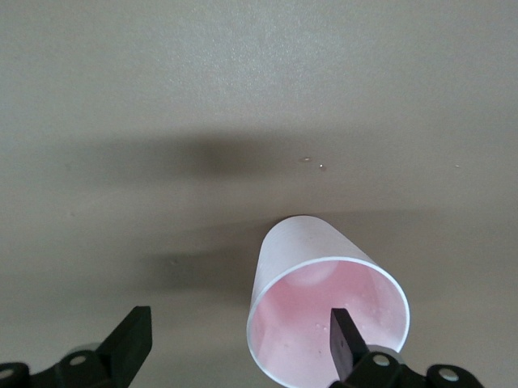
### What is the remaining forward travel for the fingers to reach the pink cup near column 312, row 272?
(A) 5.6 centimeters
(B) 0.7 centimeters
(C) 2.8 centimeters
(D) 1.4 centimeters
A

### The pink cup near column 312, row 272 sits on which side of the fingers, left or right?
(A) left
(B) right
B

